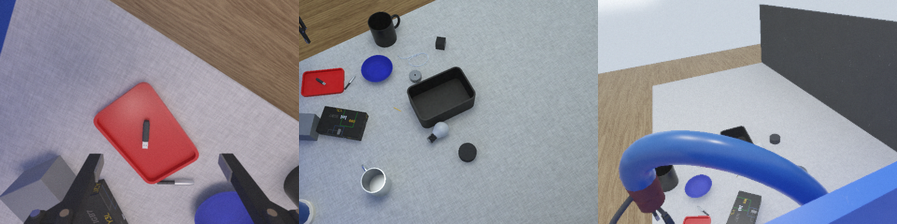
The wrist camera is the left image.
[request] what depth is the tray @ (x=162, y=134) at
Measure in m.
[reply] 0.292 m
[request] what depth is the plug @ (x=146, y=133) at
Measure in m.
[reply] 0.280 m
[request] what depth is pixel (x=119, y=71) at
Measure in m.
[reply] 0.262 m
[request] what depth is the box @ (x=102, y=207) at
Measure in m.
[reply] 0.306 m
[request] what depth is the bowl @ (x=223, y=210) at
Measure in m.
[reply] 0.344 m
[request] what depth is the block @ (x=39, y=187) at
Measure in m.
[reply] 0.262 m
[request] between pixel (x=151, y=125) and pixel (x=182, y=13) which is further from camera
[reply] Pixel (x=182, y=13)
